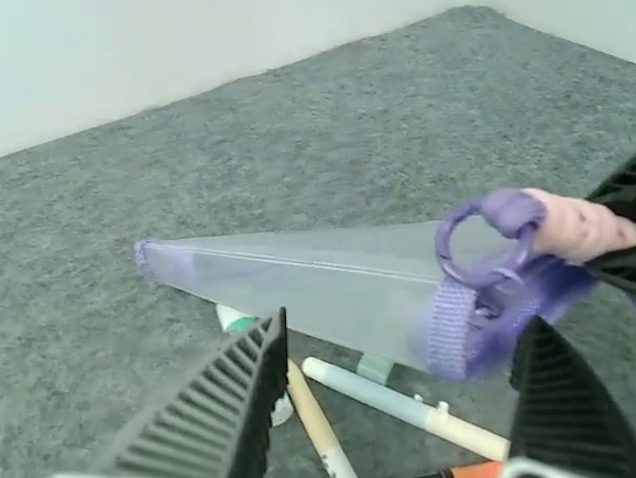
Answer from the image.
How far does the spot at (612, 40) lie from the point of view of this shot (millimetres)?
~577 millimetres
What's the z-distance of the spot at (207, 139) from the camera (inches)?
~17.4 inches
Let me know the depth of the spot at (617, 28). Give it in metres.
~0.568 metres
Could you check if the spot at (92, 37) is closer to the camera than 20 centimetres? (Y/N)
N
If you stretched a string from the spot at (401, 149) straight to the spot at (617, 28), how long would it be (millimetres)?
~344 millimetres
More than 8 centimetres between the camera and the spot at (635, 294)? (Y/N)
Y
